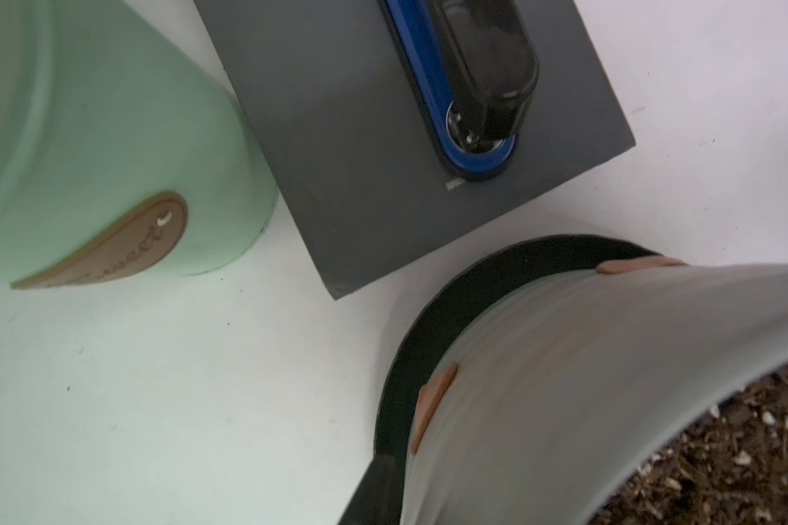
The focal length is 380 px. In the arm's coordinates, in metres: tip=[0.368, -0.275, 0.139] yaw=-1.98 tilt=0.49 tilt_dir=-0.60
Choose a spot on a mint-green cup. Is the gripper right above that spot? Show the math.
Mint-green cup: pixel (70, 120)
Spot straight below the gripper: (421, 365)
Offset right in the image ≈ -0.089 m
Offset up in the image ≈ 0.084 m
Image right, in the arm's axes = (cos(yaw), sin(yaw)) = (cos(-1.98), sin(-1.98)) = (-0.398, -0.917)
Image up, in the arm's axes = (-sin(yaw), cos(yaw)) = (0.917, -0.398)
Move = offset right × image right + offset up × image up = -0.089 × (-0.398, -0.917) + 0.084 × (0.917, -0.398) = (0.112, 0.048) m
Goal = tip + move = (0.368, -0.275) + (0.112, 0.048) = (0.480, -0.227) m
Length of the move = √(0.112² + 0.048²) = 0.122 m
Lined up (within 0.02 m)? 0.122 ≥ 0.02, so no
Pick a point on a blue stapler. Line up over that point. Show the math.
Blue stapler: pixel (468, 52)
Spot straight below the gripper: (421, 365)
Offset right in the image ≈ 0.013 m
Offset up in the image ≈ 0.119 m
Image right, in the arm's axes = (cos(yaw), sin(yaw)) = (cos(-1.98), sin(-1.98)) = (-0.398, -0.917)
Image up, in the arm's axes = (-sin(yaw), cos(yaw)) = (0.917, -0.398)
Move = offset right × image right + offset up × image up = 0.013 × (-0.398, -0.917) + 0.119 × (0.917, -0.398) = (0.104, -0.059) m
Goal = tip + move = (0.368, -0.275) + (0.104, -0.059) = (0.472, -0.334) m
Length of the move = √(0.104² + (-0.059)²) = 0.120 m
Lined up already (within 0.02 m)? 0.120 ≥ 0.02, so no
